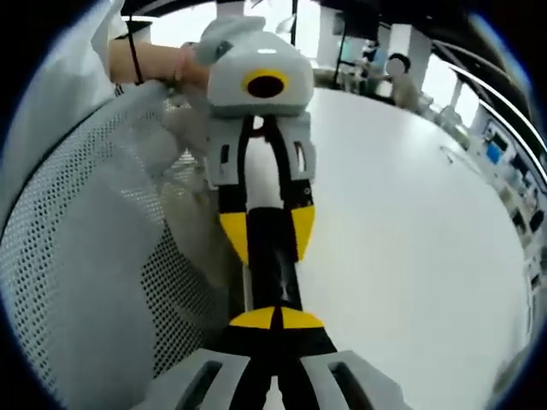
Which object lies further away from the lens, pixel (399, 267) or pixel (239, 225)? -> Pixel (399, 267)
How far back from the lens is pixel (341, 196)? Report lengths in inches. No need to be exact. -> 8 inches
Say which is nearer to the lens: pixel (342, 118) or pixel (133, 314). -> Pixel (133, 314)
